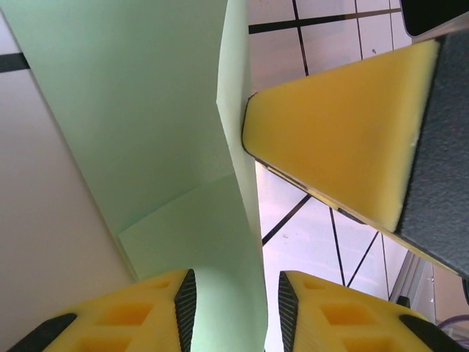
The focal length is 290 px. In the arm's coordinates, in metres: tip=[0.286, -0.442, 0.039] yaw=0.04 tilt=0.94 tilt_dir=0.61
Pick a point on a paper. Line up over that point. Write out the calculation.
Paper: at (146, 110)
Where the gripper would land: (188, 267)
Gap right in the picture ≈ -0.017 m
Gap up in the picture ≈ 0.057 m
Picture right, in the arm's axes = (cos(yaw), sin(yaw)) = (cos(0.04), sin(0.04)) = (0.999, 0.040)
Picture up, in the arm's axes = (-sin(yaw), cos(yaw)) = (-0.040, 0.999)
Move = gap right × picture right + gap up × picture up = -0.017 × (0.999, 0.040) + 0.057 × (-0.040, 0.999) = (-0.019, 0.056) m
Target = tip + move = (0.286, -0.442) + (-0.019, 0.056) = (0.267, -0.386) m
Distance to move = √((-0.019)² + 0.056²) = 0.059 m
Lined up already (within 0.02 m)? 0.059 ≥ 0.02, so no
